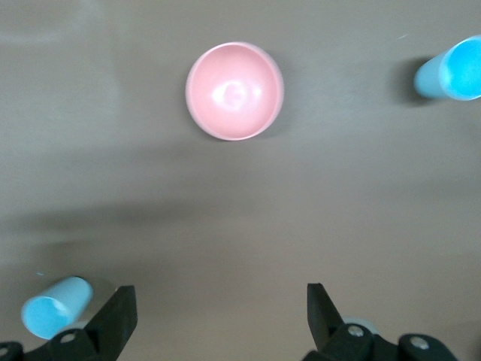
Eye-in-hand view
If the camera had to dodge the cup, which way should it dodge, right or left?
right
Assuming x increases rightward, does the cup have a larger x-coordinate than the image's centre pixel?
no
